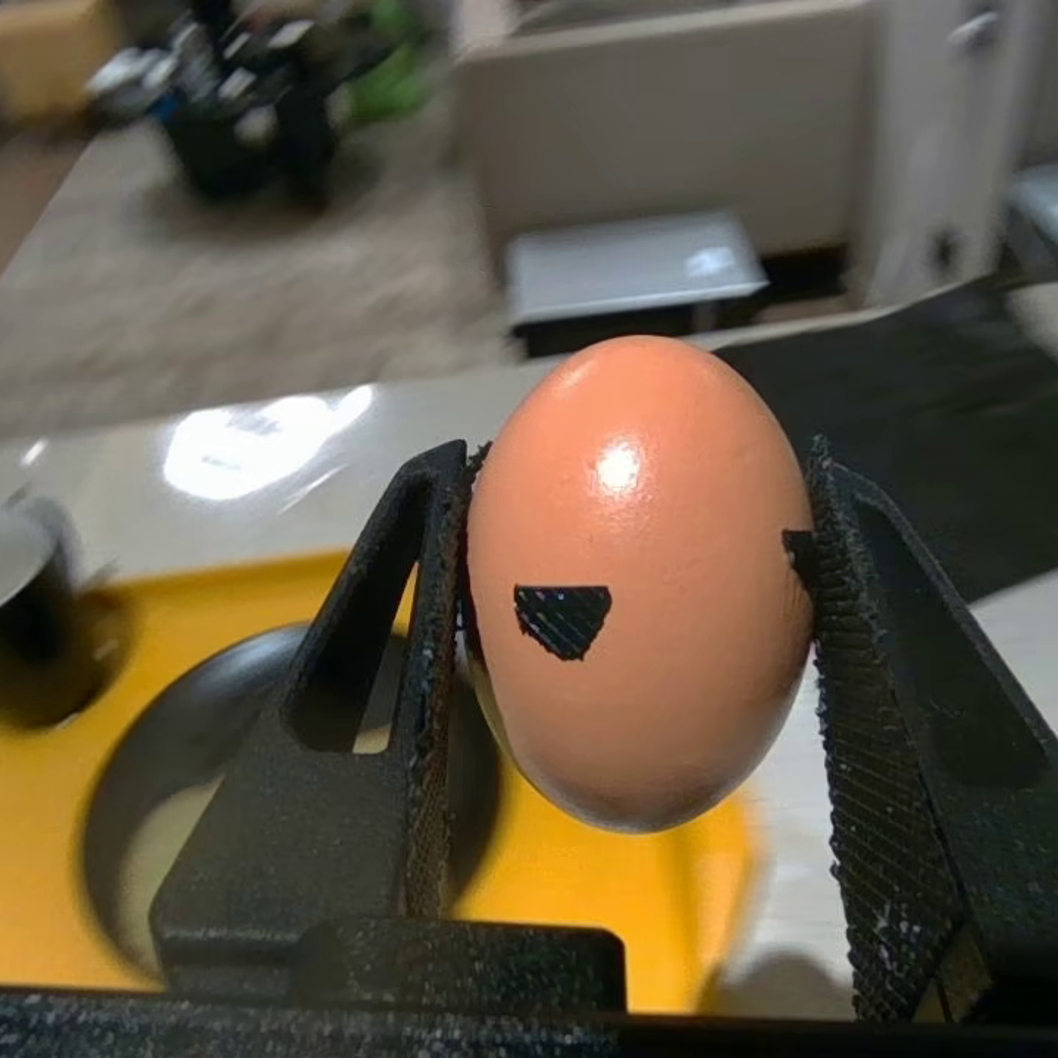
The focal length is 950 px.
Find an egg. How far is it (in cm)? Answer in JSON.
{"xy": [638, 579], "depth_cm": 9.5}
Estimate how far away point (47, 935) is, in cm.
42.6
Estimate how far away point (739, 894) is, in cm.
38.3
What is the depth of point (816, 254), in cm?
217.8
